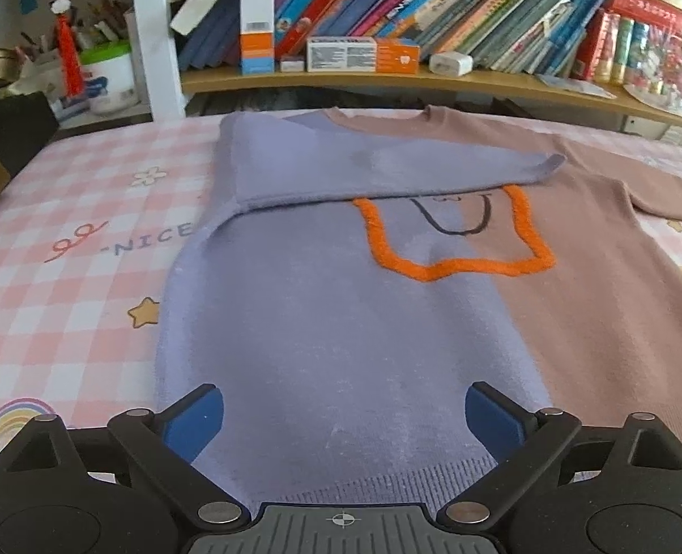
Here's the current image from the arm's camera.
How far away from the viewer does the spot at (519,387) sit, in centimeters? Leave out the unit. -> 19.4
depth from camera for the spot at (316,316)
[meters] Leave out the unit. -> 0.228
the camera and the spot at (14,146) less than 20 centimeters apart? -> Nope.
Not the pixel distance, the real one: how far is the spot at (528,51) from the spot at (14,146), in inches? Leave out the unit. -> 28.6
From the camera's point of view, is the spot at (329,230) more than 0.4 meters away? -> Nope.
